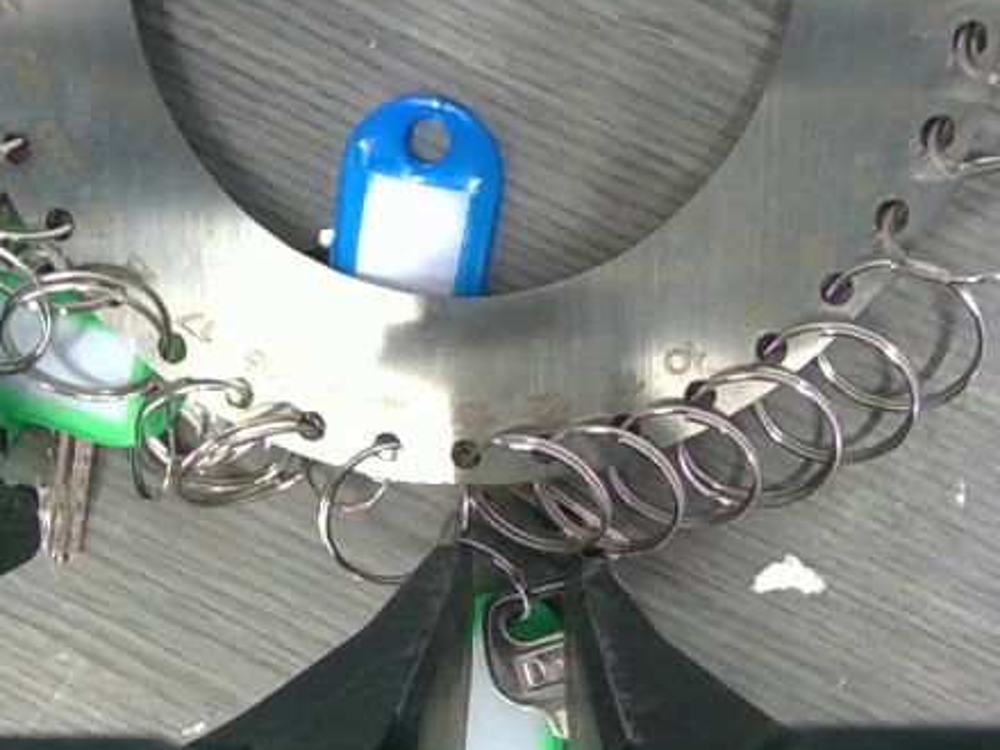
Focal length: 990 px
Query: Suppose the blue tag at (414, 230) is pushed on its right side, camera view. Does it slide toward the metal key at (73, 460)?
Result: yes
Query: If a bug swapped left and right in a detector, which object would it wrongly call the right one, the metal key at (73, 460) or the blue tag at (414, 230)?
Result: the metal key
